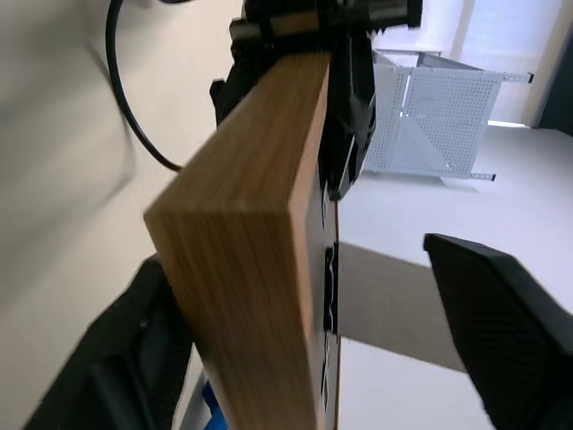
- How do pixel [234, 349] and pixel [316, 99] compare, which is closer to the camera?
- pixel [234, 349]
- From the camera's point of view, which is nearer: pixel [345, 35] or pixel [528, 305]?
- pixel [528, 305]
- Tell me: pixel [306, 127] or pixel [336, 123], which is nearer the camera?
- pixel [306, 127]
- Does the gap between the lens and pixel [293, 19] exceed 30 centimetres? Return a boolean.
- false
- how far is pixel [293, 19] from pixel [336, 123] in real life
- roughly 4.9 centimetres
